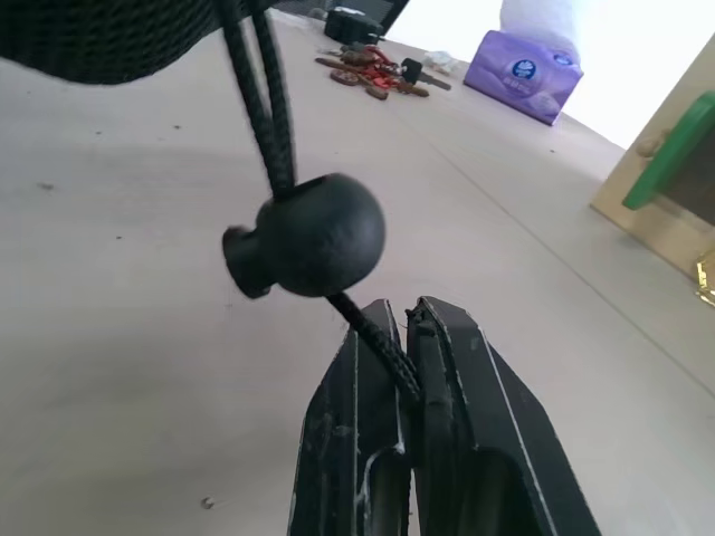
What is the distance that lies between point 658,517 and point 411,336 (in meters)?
0.10

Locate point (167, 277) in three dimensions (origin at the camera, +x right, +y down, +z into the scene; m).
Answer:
(-0.058, 0.002, 0.138)

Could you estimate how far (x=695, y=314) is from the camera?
0.24m

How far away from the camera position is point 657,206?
27.8 centimetres

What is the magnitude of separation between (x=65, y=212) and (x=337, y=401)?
0.424ft

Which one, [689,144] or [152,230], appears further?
[689,144]

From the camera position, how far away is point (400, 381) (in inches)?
2.64

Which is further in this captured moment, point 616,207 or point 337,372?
point 616,207

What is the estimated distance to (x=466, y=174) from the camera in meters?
0.28

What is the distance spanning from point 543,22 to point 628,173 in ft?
0.88

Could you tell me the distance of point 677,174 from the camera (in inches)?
10.54

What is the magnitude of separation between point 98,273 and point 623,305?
22.7 centimetres

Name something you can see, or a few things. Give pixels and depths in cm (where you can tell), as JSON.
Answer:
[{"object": "thin black cord", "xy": [381, 347]}, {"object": "round black toggle", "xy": [316, 236], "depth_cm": 6.2}]

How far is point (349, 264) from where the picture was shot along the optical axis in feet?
0.21

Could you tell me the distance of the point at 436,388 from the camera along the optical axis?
2.63 inches

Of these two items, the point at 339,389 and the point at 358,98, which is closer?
the point at 339,389

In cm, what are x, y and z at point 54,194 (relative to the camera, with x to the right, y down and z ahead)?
(-10.2, -2.6, 15.1)

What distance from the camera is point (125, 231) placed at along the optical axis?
14.8 centimetres
